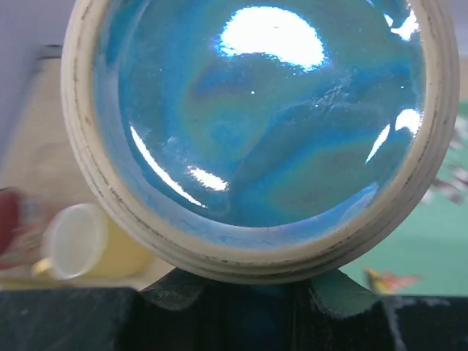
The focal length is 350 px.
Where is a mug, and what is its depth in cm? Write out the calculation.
Position in the image: (109, 248)
Opposite edges: (91, 204), (93, 276)
Size in the image = √((93 - 91)² + (276 - 204)²) = 72 px
Real size ≈ 7.8 cm
Distance from the camera = focal length × real size / size in the image = 350 × 7.8 / 72 = 37.9 cm
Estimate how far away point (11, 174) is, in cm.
61.3
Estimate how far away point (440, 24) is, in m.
0.082
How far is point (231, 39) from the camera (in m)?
0.093
